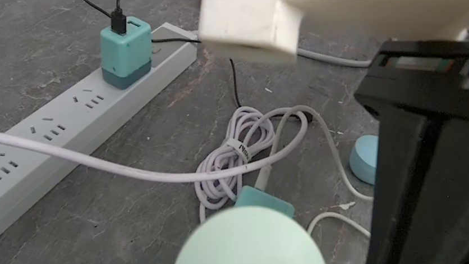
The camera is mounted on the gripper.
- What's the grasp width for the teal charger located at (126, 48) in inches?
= 1.6
